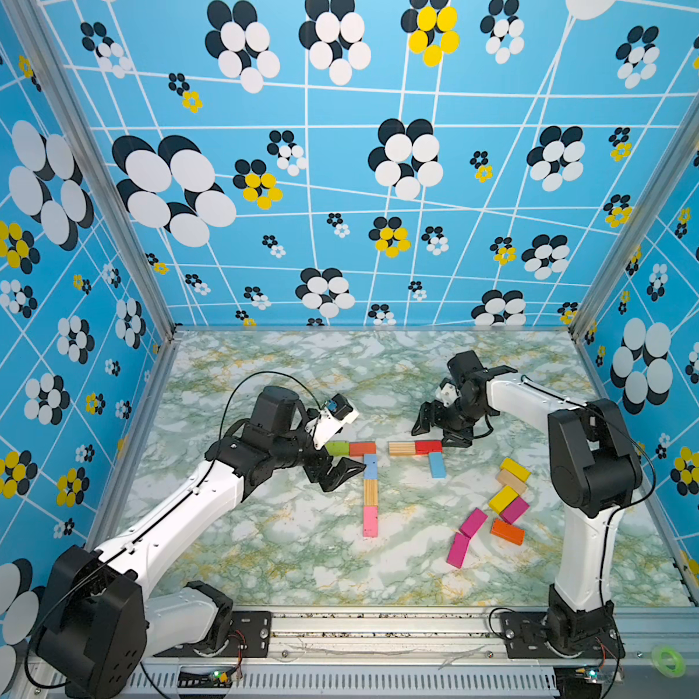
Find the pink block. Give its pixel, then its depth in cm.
(370, 514), 88.5 cm
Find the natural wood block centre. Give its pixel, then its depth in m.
(397, 448), 0.981 m
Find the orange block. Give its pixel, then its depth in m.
(516, 535), 0.863 m
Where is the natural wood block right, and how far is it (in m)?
(514, 483), 0.919 m
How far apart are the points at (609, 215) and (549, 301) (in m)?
0.266
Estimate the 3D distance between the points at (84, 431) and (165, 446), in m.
0.166
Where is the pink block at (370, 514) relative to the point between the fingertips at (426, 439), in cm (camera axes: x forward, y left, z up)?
-9.8, 13.4, -13.9
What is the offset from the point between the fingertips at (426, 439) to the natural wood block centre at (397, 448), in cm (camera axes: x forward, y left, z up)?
-0.2, 6.6, -2.1
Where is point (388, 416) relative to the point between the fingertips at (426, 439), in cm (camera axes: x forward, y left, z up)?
6.0, 8.0, 4.7
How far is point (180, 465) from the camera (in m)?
0.967
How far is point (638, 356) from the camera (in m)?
1.019
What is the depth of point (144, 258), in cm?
107.8
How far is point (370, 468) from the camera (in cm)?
94.8
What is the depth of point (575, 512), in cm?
57.6
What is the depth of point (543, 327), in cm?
122.9
